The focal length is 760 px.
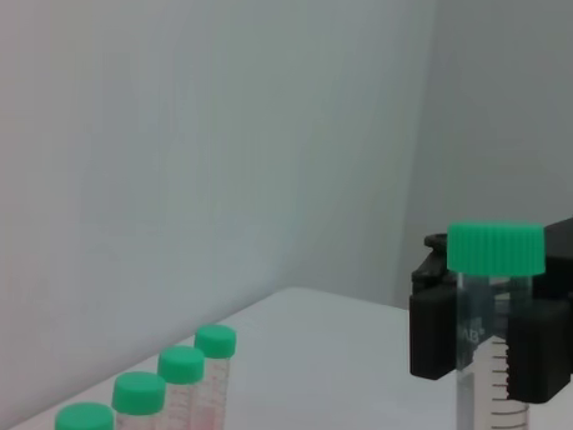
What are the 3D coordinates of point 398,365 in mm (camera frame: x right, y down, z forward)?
(102, 137, 695)

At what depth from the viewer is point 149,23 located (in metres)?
0.554

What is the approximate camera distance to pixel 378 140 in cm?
101.5

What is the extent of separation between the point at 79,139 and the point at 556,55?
740 mm

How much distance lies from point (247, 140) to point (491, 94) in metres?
0.499

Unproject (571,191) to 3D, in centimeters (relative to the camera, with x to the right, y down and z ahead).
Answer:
(39.0, -3.2, 104.2)

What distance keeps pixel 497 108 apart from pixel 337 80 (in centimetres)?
31.9

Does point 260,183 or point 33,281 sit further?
point 260,183

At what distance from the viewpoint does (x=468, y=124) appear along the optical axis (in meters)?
1.097

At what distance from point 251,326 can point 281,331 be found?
29 mm

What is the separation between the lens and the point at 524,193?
1073 mm

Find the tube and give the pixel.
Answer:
(494, 250)

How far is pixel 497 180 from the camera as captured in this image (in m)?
1.089

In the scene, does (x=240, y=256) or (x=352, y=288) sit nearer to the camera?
(x=240, y=256)

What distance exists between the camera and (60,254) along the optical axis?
1.714 feet

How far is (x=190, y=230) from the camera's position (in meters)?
0.658

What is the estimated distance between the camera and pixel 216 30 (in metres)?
0.632

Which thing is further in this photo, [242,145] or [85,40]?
[242,145]
